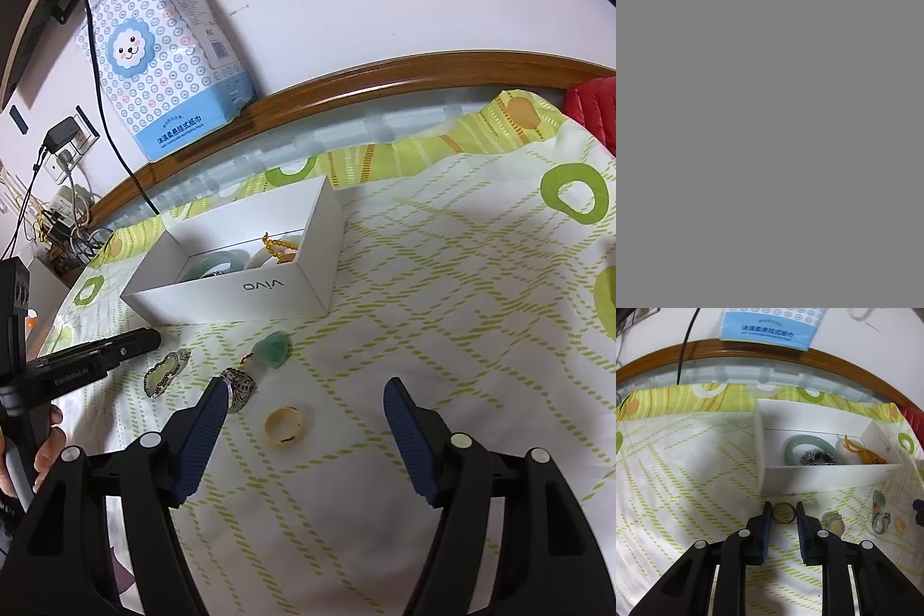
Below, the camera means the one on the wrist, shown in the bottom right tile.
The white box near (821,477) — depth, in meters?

0.117 m

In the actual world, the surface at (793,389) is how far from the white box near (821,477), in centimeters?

19.2 cm

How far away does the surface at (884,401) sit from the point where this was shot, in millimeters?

307 mm

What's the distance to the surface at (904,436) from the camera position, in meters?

0.263 m

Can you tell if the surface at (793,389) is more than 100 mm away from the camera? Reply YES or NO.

YES

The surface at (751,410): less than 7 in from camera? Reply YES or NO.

NO

